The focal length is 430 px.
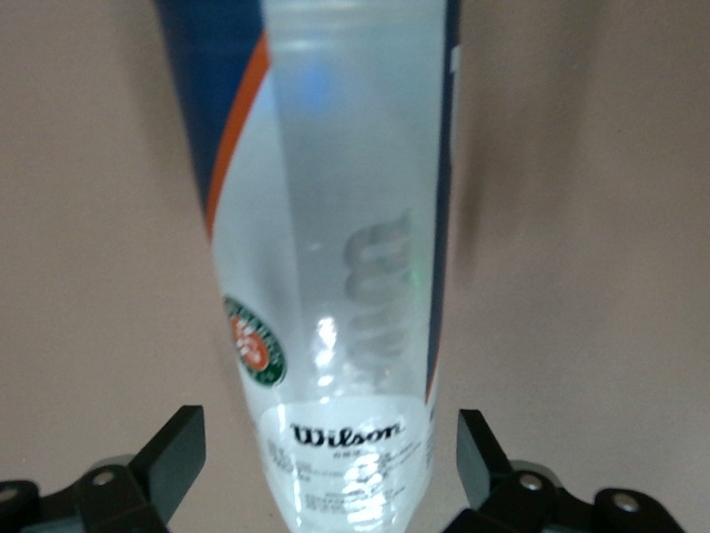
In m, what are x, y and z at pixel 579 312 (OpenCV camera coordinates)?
(0.104, 0.019, 0.202)

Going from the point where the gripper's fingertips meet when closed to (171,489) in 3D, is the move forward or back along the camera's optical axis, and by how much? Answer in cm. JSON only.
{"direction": "back", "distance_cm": 4.0}

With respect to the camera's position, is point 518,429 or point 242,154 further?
point 518,429

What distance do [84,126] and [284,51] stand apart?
107mm

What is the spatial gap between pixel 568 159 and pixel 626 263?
6.0 centimetres

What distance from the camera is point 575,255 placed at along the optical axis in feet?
0.61

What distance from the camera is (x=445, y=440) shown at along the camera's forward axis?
25.6cm

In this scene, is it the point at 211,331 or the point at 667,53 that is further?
the point at 211,331

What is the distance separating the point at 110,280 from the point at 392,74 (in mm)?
163

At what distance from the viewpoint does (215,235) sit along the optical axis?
12.0 centimetres

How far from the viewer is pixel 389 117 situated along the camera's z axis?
0.333 feet

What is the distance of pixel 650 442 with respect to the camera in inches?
9.98

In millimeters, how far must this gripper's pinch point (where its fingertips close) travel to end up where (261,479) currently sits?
148

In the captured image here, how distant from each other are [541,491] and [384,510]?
0.247 ft

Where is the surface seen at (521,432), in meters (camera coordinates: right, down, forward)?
(0.096, 0.094, 0.250)

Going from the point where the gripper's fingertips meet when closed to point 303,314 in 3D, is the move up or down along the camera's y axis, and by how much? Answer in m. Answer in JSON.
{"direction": "up", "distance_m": 0.050}

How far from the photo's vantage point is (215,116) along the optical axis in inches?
4.05

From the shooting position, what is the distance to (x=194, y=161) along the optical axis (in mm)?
125

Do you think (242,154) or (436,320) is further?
(436,320)

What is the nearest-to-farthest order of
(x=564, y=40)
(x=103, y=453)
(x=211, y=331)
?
1. (x=564, y=40)
2. (x=211, y=331)
3. (x=103, y=453)

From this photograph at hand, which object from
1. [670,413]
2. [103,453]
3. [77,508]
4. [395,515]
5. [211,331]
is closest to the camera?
[77,508]

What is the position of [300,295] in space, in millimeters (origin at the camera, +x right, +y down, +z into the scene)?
(-16, 7, 117)

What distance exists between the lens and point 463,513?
87 mm

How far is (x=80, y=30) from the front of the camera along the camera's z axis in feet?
0.46

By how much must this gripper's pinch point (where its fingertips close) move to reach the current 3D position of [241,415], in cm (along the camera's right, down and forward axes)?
(-5.7, 2.0, 8.1)

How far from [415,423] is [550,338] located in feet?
0.33
